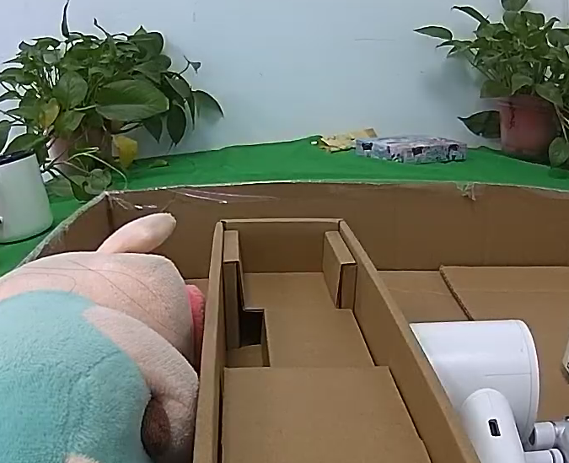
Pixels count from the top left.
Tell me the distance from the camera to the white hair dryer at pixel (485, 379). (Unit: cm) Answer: 19.0 centimeters.
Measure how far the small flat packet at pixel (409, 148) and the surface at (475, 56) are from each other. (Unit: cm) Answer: 30.0 centimeters.
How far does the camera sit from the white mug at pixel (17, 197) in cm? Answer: 59.8 centimeters.
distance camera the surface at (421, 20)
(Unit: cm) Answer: 109.8 centimeters.
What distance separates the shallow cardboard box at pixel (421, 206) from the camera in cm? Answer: 40.5 centimeters.
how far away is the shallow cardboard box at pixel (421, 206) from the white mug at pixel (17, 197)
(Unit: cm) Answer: 48.4 centimeters.
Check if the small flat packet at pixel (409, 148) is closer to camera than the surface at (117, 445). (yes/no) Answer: No.
